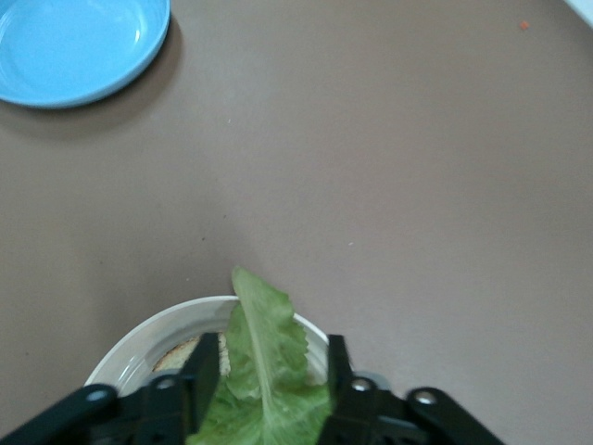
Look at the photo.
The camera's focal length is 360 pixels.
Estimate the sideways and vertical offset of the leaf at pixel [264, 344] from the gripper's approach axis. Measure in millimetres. left 10 mm, down 24 mm
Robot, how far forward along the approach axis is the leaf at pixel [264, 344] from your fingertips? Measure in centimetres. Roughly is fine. 6 cm
